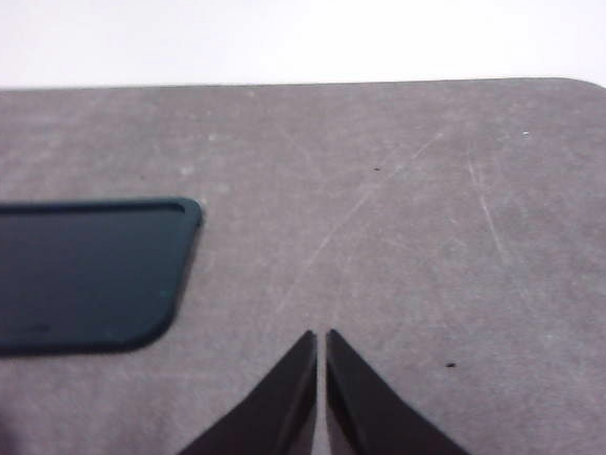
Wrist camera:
Question: What distance separates the black tray @ (75,275) from the spot at (553,345) (m)?
Answer: 0.305

Question: What's the camera's distance to the black tray @ (75,275) (m)?
Answer: 0.324

Question: Can you see whether the spot at (276,240) or the spot at (141,68) is farther from the camera?
Answer: spot at (141,68)

Question: how far is it the spot at (518,174) to the spot at (141,68)
(Unit: m)
Answer: 0.526

Question: What's the depth of the spot at (183,204) in this frame (m)?
Answer: 0.393

Question: For the spot at (518,174) and the spot at (553,345), how much farther from the camera is the first (m)?
Answer: 0.181

Question: For this image, determine the depth of the spot at (276,119). (Unit: m)
Answer: 0.584

Question: At what distance from the camera does the spot at (229,242) appear (m)?
Answer: 0.364

